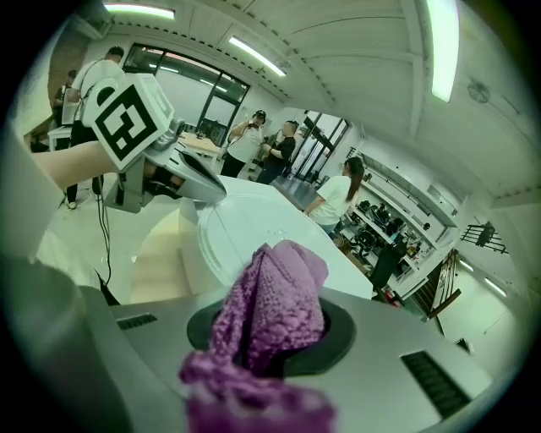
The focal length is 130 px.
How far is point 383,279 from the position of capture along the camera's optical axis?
112.6cm

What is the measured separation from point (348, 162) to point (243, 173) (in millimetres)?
3305

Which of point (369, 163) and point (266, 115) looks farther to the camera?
point (266, 115)

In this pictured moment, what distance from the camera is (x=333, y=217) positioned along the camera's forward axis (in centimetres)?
122.5

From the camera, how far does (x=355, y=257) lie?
1.654 metres

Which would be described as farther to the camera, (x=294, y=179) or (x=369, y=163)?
(x=294, y=179)

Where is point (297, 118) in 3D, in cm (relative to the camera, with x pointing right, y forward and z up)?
(88.5, 396.6, 366.5)

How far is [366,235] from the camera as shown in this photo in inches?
67.94

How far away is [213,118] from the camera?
9.784ft

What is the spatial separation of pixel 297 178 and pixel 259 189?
6567mm

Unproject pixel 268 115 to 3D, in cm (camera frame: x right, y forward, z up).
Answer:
(-18.0, 344.3, 329.9)

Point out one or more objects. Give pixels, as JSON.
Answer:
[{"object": "plate", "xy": [246, 229]}, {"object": "cloth", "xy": [275, 305]}]

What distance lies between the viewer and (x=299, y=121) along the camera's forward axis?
13.377 ft

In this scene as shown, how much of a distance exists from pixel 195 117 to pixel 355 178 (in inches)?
164.56

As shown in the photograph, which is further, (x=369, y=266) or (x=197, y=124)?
(x=197, y=124)

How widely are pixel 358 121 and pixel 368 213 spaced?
6.578 ft

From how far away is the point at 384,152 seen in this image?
491.5 centimetres

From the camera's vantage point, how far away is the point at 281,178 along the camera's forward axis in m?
4.823
